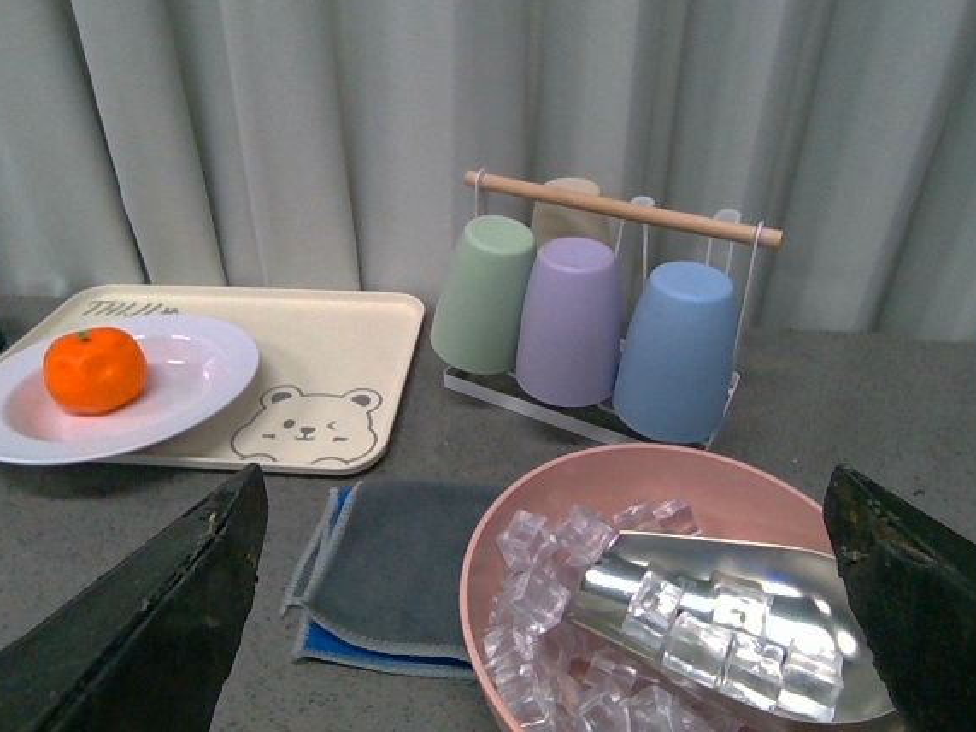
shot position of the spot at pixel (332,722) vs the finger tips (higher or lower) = lower
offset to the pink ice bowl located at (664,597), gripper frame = right by 8 cm, down by 20 cm, forward by 14 cm
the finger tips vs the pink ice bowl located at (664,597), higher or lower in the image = higher
